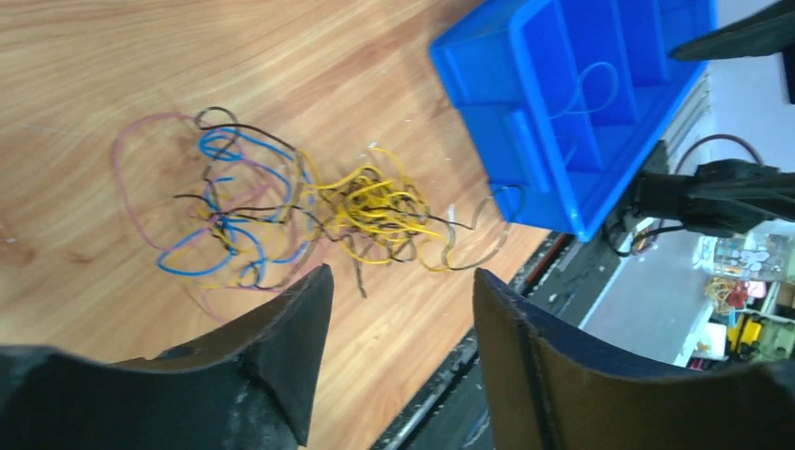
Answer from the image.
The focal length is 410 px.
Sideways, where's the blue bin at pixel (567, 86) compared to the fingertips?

143 mm to the right

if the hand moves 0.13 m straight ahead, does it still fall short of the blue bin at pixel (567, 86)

yes

